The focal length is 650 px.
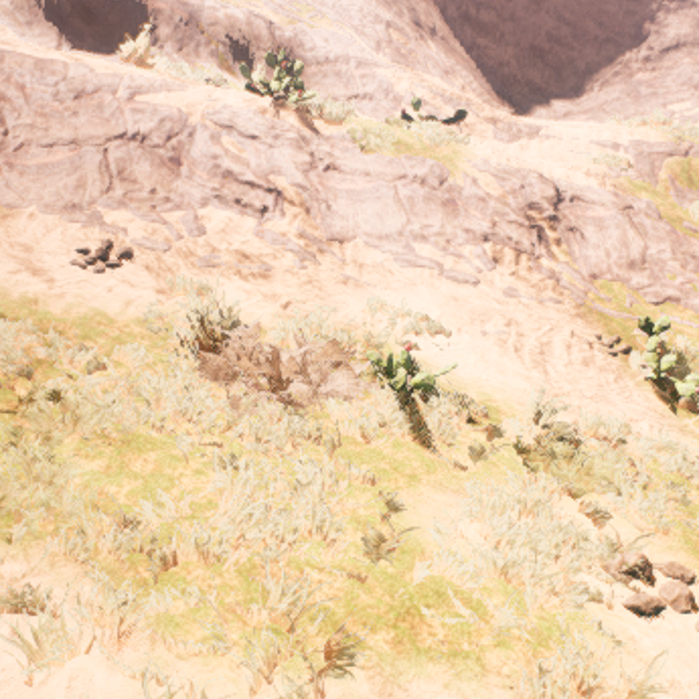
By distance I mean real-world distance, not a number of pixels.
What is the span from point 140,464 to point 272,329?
7.05 feet

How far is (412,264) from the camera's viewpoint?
6.59 meters

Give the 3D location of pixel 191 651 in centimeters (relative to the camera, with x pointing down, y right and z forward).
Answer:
(106, -55, 219)

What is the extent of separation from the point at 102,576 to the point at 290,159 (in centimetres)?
557

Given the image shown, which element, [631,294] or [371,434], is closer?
[371,434]

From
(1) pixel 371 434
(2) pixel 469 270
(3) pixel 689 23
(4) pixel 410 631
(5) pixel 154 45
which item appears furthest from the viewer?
(3) pixel 689 23

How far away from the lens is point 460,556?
9.55ft

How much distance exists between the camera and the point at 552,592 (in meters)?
2.90

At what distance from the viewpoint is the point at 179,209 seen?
626cm

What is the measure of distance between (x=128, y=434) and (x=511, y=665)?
87.4 inches

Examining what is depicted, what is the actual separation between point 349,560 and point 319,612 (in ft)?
1.28

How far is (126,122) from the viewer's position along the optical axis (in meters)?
6.77

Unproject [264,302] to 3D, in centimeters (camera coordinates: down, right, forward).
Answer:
(-38, -72, 554)

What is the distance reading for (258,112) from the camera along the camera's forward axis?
7375 mm

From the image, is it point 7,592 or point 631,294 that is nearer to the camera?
point 7,592

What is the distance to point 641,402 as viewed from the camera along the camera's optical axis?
5543 millimetres

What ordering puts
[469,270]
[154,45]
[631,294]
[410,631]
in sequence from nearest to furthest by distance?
[410,631] → [469,270] → [631,294] → [154,45]

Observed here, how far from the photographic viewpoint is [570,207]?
25.6ft

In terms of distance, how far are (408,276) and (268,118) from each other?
2524 millimetres

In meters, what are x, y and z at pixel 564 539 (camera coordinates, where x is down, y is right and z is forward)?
(0.98, 1.10, 3.25)

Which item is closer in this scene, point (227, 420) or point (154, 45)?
point (227, 420)

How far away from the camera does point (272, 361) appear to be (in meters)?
4.17

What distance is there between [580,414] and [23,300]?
4144 millimetres
